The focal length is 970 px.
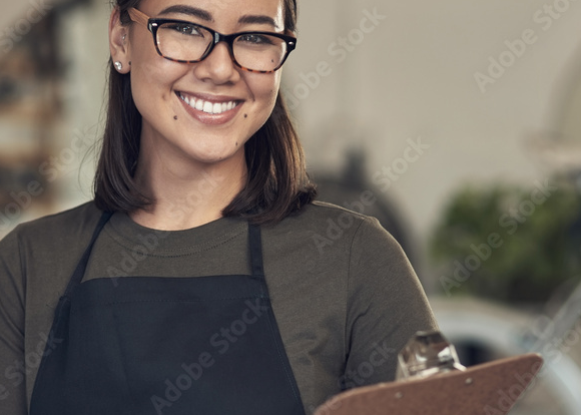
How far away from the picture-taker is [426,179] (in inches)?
153

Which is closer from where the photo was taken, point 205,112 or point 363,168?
point 205,112

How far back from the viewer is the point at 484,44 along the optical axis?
3.87 m

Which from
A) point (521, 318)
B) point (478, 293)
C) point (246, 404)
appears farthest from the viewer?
point (478, 293)

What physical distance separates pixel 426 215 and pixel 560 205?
57 centimetres

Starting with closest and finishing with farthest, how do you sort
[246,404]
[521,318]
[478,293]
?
[246,404], [521,318], [478,293]

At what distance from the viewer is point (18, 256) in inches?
48.4

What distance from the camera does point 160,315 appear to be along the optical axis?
1166 mm

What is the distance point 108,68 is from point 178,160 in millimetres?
196

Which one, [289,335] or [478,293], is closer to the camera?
[289,335]

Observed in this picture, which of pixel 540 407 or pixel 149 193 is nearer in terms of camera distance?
pixel 149 193

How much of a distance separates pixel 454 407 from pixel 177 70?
50cm

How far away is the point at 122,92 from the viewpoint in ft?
4.34

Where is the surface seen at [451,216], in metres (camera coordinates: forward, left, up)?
(3.62, -0.59, -0.03)

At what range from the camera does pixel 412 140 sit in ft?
12.8

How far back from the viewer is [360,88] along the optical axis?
393 centimetres

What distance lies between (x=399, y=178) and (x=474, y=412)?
9.74ft

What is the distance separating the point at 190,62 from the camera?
44.3 inches

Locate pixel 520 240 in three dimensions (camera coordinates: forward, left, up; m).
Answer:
(3.46, -0.81, -0.12)

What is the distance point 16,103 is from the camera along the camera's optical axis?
3941 millimetres

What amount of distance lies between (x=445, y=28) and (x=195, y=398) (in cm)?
301

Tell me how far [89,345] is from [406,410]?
46 centimetres

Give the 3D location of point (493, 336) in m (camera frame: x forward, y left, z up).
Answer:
(2.89, -0.60, -0.38)
